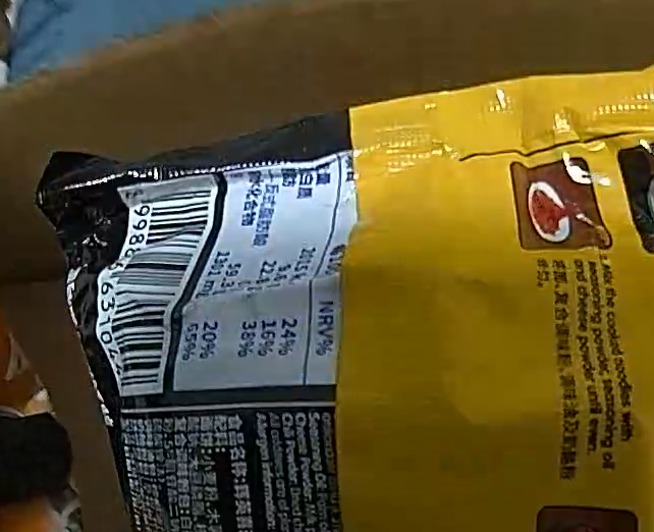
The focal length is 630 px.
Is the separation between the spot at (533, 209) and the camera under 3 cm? no
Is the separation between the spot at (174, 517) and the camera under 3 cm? no
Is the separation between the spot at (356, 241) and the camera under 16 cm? yes
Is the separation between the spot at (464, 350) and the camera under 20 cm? yes
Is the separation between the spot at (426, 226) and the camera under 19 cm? yes
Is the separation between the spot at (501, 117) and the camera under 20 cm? yes
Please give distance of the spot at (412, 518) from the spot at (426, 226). about 3.7 cm
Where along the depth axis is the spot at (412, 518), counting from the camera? about 7.1 cm
